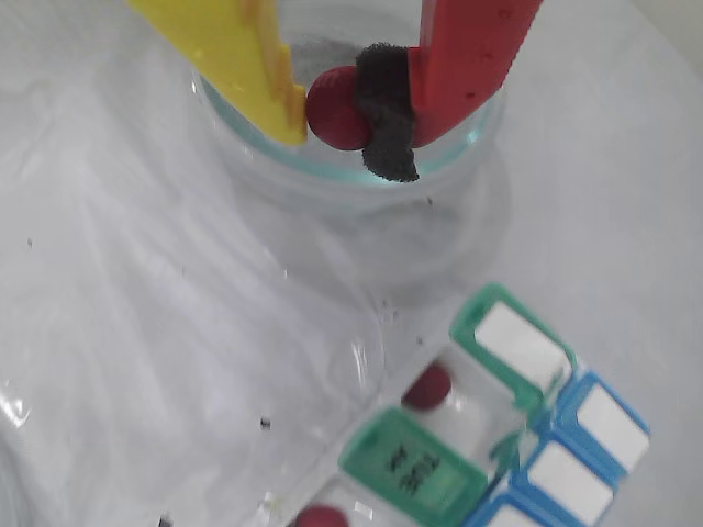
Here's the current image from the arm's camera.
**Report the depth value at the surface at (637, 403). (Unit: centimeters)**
About 15.4 cm

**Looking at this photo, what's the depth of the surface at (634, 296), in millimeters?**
About 155 mm

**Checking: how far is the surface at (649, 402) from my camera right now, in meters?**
About 0.152 m

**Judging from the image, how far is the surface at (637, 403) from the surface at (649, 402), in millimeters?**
About 6 mm

